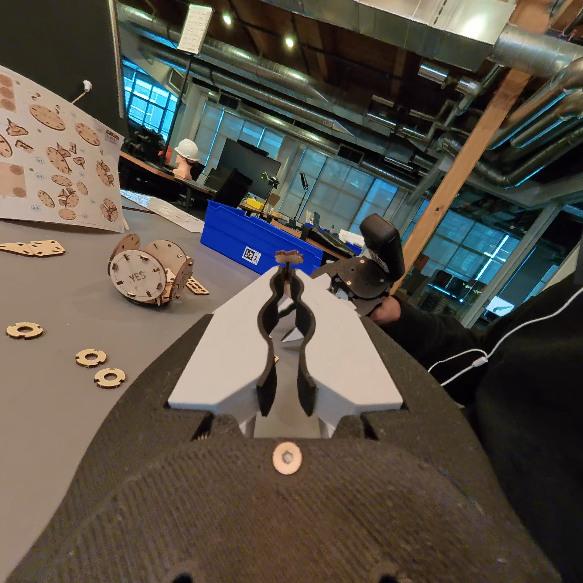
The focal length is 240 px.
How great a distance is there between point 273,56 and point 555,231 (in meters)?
5.467

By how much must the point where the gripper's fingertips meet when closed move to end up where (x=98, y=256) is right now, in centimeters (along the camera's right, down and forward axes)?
(-25.0, -3.1, 16.5)

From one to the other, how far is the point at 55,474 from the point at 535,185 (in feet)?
16.509

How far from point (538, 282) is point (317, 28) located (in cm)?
495.9

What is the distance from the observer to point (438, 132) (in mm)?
3763

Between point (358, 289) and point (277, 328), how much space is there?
12.8 centimetres

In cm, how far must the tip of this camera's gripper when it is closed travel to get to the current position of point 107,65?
56.5

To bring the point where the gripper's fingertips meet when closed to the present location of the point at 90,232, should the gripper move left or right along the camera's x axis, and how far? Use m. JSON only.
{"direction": "left", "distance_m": 0.308}

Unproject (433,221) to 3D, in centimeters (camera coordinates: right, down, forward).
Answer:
(150.4, -74.2, 259.2)

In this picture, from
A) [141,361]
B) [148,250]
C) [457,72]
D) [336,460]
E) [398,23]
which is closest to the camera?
[336,460]

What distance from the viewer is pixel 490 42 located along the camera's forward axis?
6.062 feet

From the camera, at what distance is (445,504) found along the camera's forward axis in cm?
4.4

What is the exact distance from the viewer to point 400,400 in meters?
0.065

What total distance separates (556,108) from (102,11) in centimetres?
309.3

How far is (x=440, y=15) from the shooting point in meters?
1.897

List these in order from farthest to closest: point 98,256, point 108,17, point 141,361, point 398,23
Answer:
point 398,23 → point 108,17 → point 98,256 → point 141,361

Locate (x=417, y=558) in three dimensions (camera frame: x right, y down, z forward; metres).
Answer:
(0.020, 0.042, 0.038)

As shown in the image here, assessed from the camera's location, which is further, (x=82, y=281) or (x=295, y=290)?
(x=82, y=281)

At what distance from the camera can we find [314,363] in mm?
76

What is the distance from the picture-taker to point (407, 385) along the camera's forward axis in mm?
69

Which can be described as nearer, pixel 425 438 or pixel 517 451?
pixel 425 438

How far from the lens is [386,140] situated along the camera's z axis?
473.0cm

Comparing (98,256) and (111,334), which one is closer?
(111,334)

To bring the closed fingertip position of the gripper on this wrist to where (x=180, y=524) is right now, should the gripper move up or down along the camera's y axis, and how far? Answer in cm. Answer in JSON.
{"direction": "down", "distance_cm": 5.4}

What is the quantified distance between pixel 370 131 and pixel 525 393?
5.715 m

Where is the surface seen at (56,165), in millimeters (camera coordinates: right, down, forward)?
(-311, -167, 324)

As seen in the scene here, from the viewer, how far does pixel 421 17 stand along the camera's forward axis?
6.332 feet
